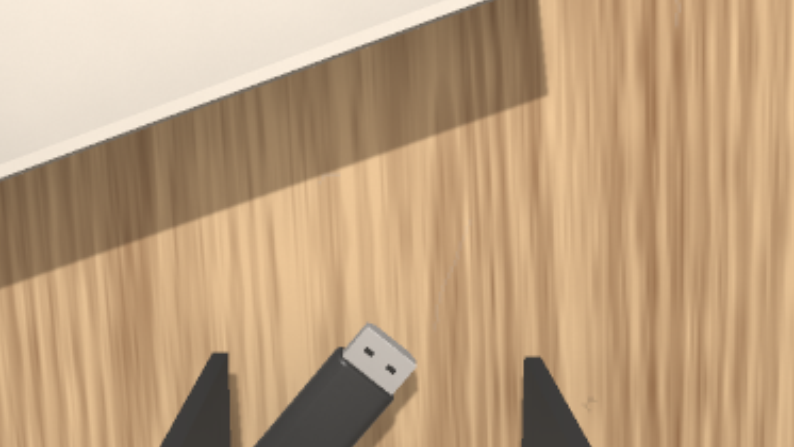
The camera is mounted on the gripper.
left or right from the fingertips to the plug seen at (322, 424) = left
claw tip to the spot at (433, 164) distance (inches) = 2.2
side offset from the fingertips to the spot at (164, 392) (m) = 0.049 to the left
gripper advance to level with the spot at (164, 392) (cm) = 0.5
